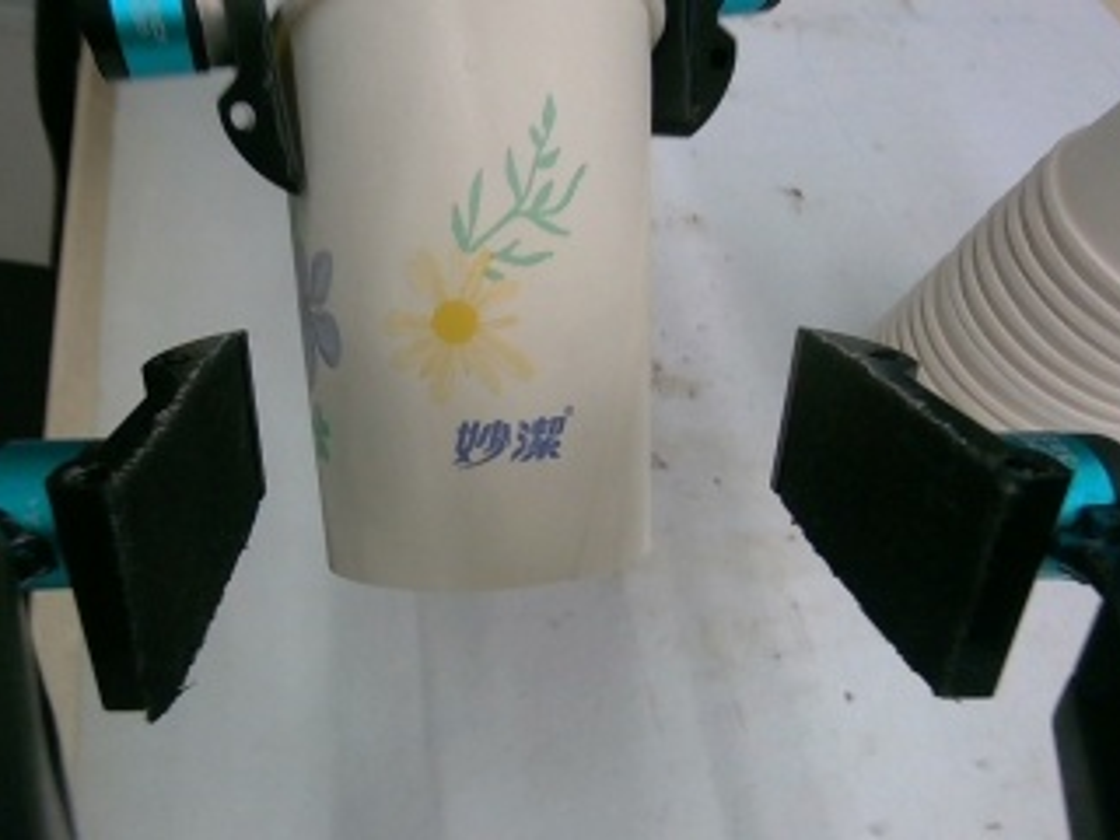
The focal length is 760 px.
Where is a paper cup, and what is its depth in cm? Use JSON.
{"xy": [470, 208], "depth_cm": 8.8}
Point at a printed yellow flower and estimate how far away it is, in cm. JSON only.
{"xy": [456, 348], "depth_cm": 9.7}
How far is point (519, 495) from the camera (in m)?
0.098
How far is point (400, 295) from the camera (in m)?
0.098
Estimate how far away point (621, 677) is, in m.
0.201
